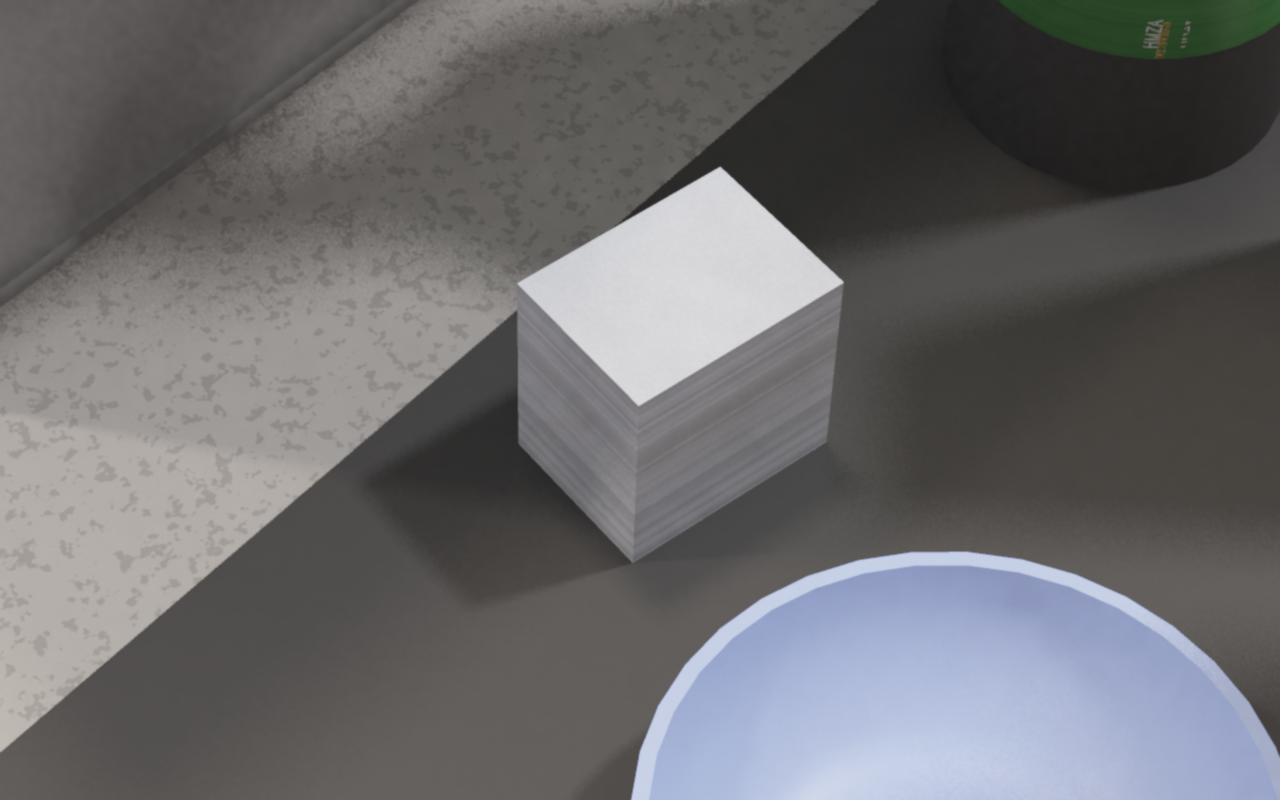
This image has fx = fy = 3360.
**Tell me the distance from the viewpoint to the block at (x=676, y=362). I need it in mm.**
625 mm.

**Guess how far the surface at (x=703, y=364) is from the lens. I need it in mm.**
625 mm.

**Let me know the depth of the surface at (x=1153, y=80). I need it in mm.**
695 mm.

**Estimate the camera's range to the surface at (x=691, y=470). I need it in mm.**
648 mm.

